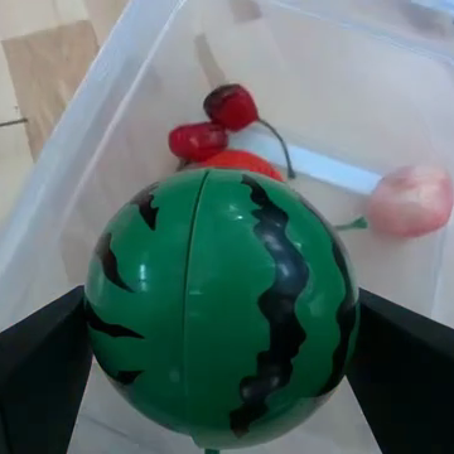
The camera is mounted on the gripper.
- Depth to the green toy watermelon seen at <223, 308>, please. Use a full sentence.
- The green toy watermelon seen at <223, 308> has a depth from the camera of 2.8in.
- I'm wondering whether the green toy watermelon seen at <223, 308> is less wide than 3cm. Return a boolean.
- False
